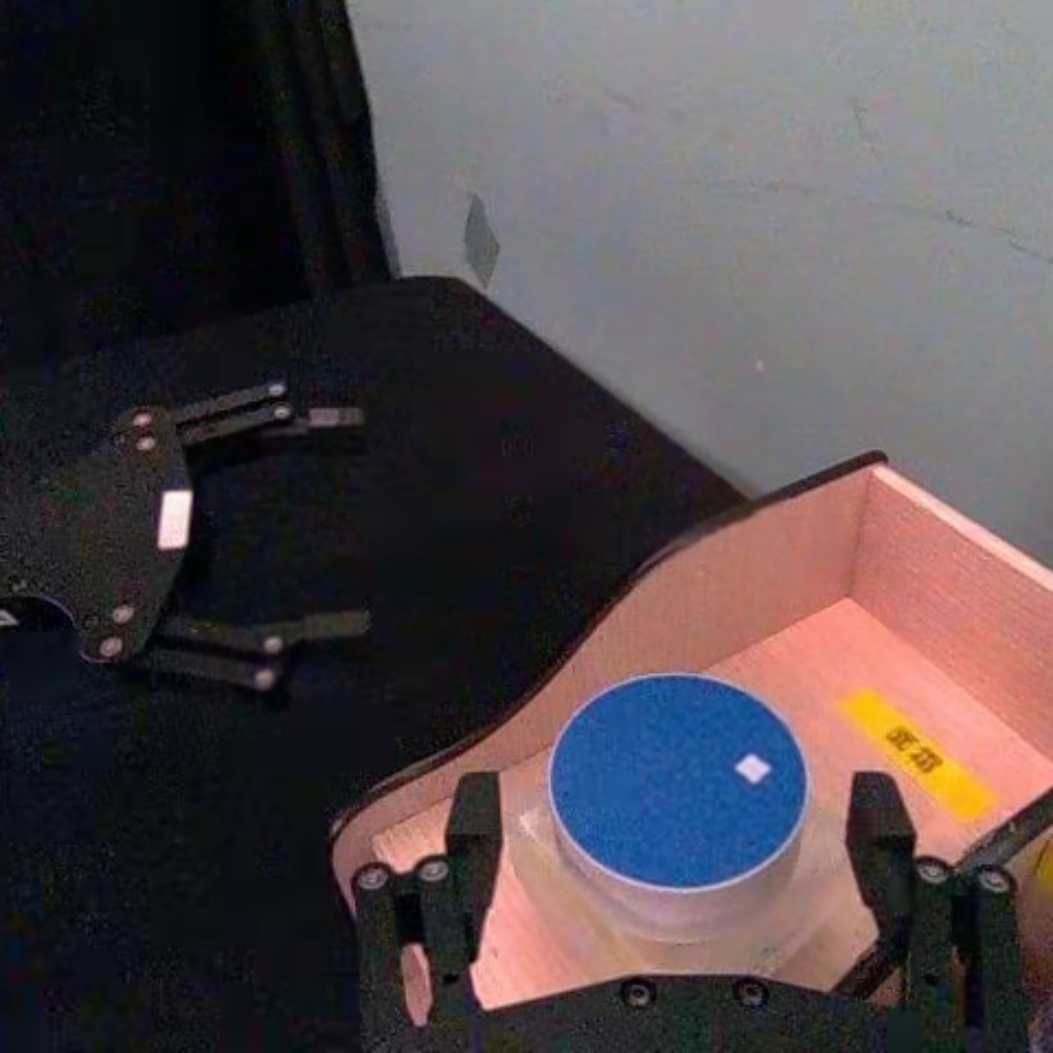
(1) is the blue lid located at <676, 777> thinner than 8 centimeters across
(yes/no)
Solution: yes
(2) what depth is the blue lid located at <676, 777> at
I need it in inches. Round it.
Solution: Looks like 6 inches.
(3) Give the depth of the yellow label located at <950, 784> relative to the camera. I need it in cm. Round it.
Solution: Depth: 24 centimeters.
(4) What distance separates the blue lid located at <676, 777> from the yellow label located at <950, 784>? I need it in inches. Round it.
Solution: Somewhere around 5 inches.
